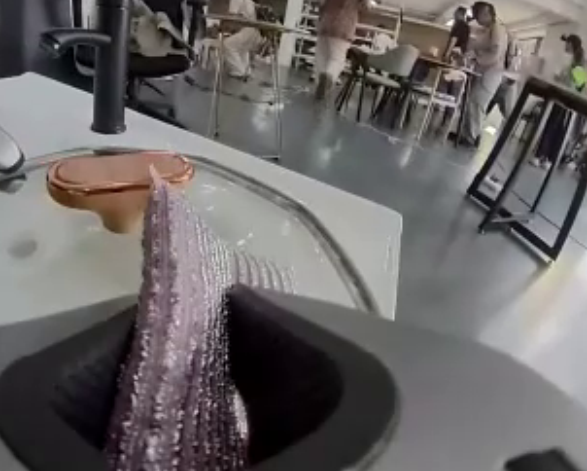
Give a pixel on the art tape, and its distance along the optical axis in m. No art tape in view, so I can't say.
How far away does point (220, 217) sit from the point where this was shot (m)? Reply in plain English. Looks like 0.24m.
